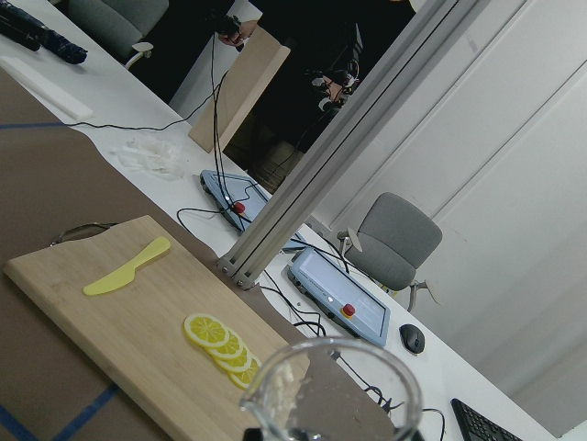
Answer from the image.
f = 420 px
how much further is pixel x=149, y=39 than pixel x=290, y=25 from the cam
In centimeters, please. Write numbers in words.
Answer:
One hundred twenty-six centimetres.
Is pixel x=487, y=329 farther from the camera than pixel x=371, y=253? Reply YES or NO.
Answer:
YES.
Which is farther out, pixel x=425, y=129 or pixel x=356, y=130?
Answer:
Pixel x=425, y=129.
